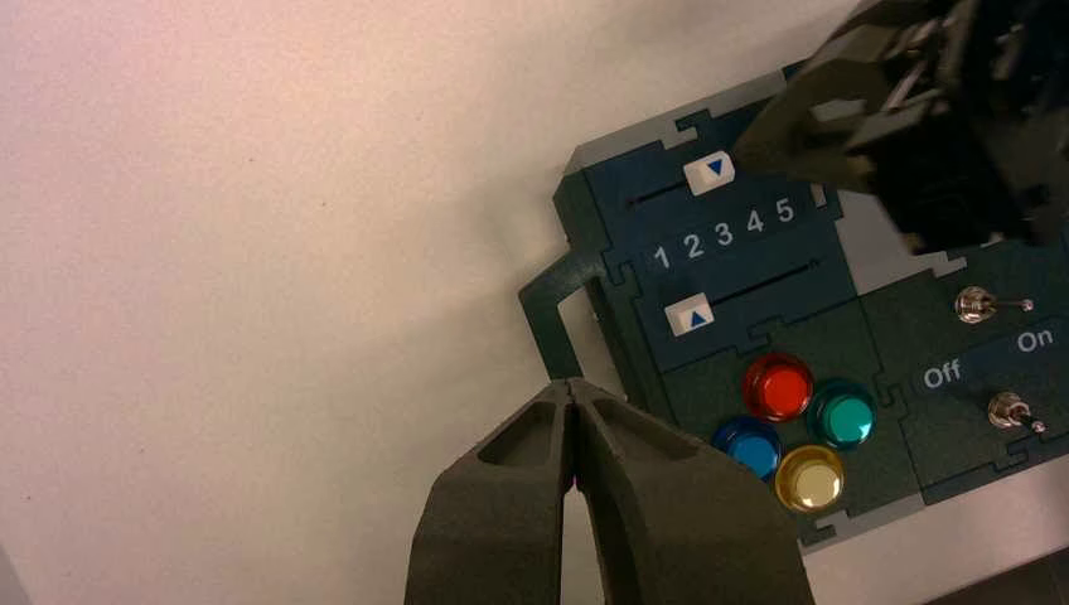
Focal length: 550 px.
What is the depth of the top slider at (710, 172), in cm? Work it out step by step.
Actual size ≈ 2.1 cm
Opposite edges: (688, 181), (732, 164)
Size in the image = √((732 - 688)² + (181 - 164)²) = 47 px
Depth = focal length × actual size / size in the image = 550 × 2.1 / 47 = 24.6 cm
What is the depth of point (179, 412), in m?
0.33
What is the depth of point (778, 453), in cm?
24.9
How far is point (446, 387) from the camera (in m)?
0.34
